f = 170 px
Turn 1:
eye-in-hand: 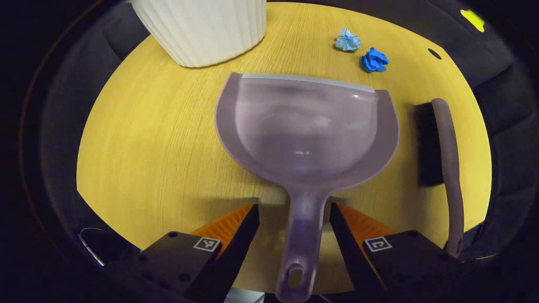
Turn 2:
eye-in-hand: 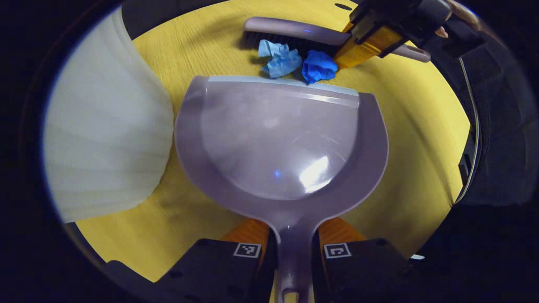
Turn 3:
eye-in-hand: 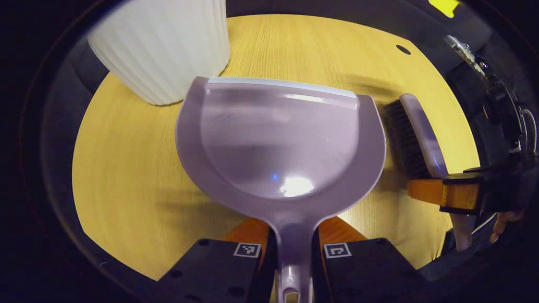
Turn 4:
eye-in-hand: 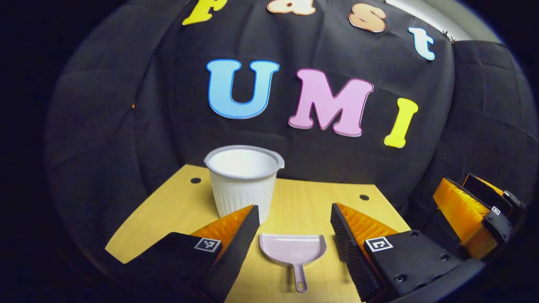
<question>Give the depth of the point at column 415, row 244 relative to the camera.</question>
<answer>2.0 inches.</answer>
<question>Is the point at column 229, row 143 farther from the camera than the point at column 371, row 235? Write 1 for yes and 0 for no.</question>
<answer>1</answer>
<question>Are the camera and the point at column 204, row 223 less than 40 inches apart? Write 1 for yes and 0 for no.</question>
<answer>1</answer>
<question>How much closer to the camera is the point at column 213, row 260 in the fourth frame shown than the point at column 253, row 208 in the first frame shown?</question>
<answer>2.5 inches.</answer>
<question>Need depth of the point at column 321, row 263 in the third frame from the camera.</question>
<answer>2.4 inches.</answer>
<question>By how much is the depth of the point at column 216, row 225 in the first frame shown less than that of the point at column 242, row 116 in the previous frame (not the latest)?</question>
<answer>1.1 inches.</answer>
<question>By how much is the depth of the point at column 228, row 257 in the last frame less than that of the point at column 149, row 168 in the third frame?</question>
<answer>1.9 inches.</answer>
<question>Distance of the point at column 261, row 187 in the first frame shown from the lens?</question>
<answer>6.5 inches.</answer>
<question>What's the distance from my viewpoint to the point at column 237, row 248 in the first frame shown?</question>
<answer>3.5 inches.</answer>
